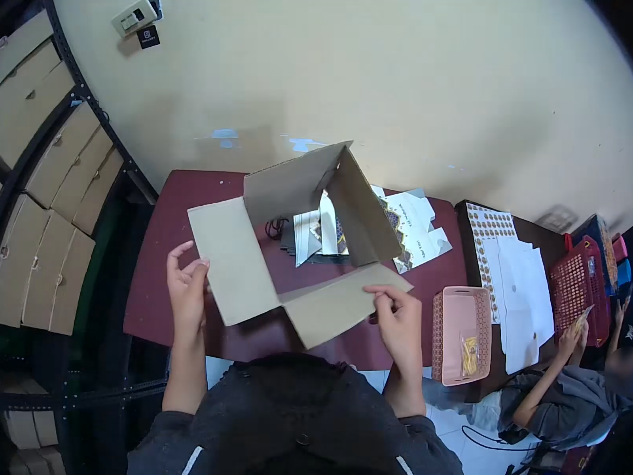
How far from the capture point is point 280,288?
2.563 feet

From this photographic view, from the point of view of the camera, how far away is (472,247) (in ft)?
2.701

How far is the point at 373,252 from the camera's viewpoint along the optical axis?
449 mm

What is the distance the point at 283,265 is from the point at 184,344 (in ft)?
1.611

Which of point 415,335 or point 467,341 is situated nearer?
point 415,335

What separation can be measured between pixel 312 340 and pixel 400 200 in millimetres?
706

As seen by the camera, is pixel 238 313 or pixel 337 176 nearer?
pixel 238 313

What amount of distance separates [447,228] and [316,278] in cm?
55.4

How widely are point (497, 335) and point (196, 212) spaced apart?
3.292 feet

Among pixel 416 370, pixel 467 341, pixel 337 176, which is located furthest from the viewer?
pixel 467 341

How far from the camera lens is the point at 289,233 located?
74.4cm

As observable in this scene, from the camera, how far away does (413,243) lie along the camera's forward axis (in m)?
0.819

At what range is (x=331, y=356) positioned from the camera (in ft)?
2.061

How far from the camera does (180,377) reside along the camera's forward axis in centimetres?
29.0

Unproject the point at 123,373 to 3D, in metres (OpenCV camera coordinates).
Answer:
(-0.805, 0.580, 0.655)

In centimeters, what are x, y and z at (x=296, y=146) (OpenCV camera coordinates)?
(-5.9, -27.5, 69.9)

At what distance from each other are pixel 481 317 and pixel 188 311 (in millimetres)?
901

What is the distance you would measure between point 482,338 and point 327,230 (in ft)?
2.262

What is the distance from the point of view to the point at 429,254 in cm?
81.0

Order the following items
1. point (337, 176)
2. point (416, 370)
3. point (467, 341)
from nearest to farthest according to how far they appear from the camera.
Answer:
point (416, 370) < point (337, 176) < point (467, 341)

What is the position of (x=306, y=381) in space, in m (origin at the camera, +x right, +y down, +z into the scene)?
(-0.011, 0.211, 0.310)

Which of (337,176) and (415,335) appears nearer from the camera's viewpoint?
(415,335)

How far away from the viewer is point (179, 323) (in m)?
0.296
